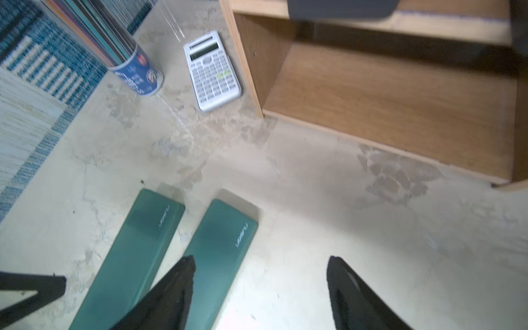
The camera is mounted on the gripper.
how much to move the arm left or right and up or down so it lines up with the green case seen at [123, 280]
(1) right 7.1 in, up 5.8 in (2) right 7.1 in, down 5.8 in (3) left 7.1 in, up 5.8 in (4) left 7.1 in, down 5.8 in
4
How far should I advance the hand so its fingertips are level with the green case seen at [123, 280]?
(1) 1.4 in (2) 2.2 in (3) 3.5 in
3
